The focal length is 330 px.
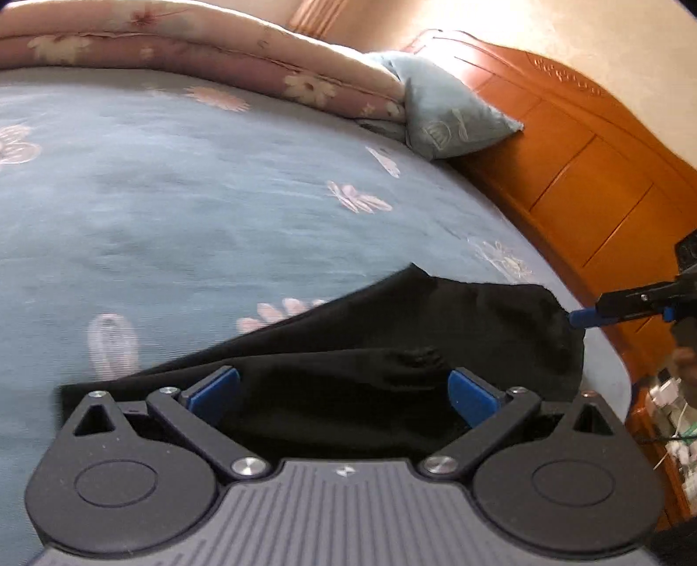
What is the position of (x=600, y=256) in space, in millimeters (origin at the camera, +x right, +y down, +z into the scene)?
(702, -82, 716)

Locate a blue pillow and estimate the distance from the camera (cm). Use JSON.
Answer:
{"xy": [450, 124], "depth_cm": 89.3}

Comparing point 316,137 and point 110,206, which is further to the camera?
point 316,137

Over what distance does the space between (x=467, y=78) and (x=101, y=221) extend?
1361 millimetres

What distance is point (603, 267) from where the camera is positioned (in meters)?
0.71

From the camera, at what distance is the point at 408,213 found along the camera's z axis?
513 millimetres

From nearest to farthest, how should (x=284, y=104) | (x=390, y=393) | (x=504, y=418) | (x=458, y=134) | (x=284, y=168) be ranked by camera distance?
(x=504, y=418)
(x=390, y=393)
(x=284, y=168)
(x=284, y=104)
(x=458, y=134)

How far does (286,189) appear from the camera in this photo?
381 mm

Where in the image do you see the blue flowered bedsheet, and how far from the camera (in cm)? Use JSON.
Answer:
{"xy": [194, 208], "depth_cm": 27.2}

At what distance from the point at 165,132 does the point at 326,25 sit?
1.98 metres

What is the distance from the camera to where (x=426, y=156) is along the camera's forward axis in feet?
3.05

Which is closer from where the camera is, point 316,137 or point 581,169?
point 316,137

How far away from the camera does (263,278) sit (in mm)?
255

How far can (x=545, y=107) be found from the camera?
2.784 feet

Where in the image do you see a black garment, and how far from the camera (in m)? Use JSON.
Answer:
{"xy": [414, 331], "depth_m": 0.288}

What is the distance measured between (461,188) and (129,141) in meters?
0.83

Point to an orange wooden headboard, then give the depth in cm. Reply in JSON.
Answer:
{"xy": [590, 173], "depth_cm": 73.9}

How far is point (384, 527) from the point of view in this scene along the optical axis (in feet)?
0.14

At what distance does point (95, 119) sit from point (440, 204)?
634mm

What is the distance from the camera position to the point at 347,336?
241 millimetres

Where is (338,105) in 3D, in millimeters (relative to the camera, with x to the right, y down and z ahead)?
(-28, -499, 823)

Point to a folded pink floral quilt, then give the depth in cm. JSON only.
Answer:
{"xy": [216, 63], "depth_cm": 60.3}
